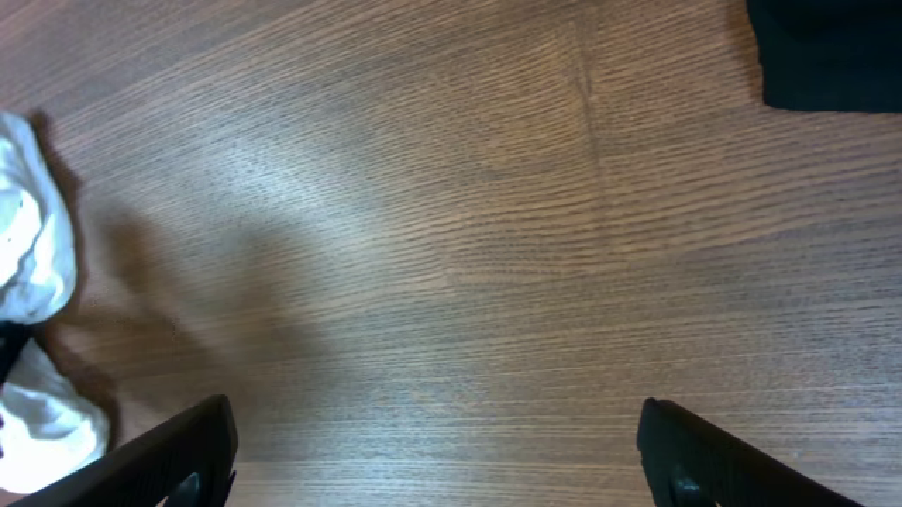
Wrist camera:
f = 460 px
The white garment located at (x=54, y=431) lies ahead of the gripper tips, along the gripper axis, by 15 centimeters.
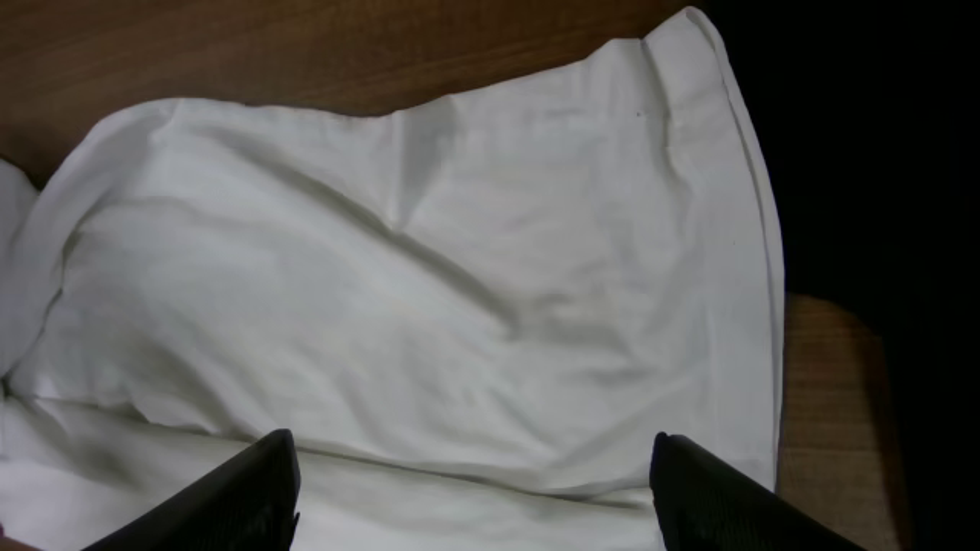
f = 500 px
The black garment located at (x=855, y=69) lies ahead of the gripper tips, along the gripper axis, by 15 centimeters.
